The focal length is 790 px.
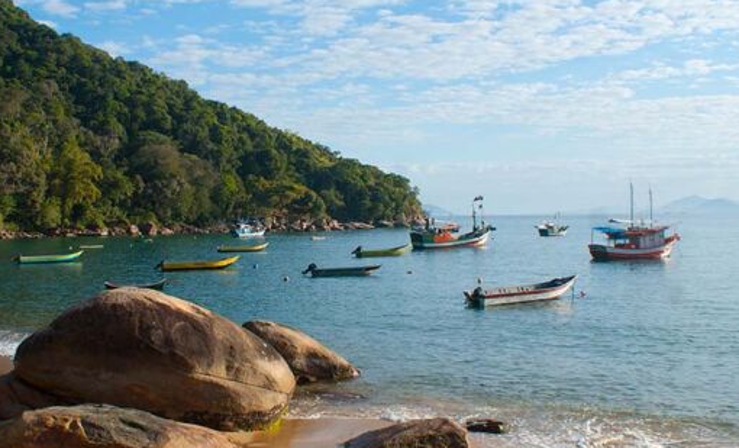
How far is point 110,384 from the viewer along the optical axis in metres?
13.4

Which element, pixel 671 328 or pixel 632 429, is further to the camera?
pixel 671 328

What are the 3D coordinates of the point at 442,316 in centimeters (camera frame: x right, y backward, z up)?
(304, -3373, -392)

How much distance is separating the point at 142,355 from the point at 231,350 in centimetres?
161

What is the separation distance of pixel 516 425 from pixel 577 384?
4.72 meters

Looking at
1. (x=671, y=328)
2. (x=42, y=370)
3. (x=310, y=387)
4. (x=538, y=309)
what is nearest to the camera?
(x=42, y=370)

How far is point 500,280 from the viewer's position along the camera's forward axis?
54.7 metres

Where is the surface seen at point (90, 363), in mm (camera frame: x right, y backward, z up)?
(-4921, -13581, -2458)

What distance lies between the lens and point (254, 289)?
45.0m

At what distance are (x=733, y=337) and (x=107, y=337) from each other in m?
22.9

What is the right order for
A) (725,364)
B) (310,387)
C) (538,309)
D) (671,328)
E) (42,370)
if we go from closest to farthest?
(42,370)
(310,387)
(725,364)
(671,328)
(538,309)

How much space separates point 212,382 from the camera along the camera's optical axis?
540 inches

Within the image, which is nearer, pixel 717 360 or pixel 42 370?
pixel 42 370

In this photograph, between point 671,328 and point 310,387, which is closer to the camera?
point 310,387

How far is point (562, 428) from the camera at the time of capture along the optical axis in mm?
15941

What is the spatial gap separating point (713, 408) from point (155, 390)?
12.2 metres

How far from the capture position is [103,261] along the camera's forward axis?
61.2 m

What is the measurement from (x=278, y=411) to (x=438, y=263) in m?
54.3

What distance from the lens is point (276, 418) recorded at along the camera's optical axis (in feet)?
48.7

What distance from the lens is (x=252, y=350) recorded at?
48.5 feet

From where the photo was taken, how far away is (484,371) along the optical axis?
71.3 feet

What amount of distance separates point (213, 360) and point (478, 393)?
756 centimetres

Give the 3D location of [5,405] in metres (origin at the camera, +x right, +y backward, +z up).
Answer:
(-6.71, -14.08, -3.34)
